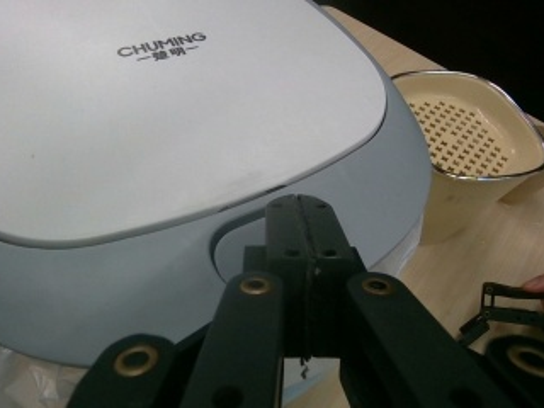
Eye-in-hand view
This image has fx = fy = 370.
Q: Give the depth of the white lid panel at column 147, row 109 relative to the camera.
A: around 12.8 centimetres
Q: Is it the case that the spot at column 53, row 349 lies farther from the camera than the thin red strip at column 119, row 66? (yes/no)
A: not in this picture
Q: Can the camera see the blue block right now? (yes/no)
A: no
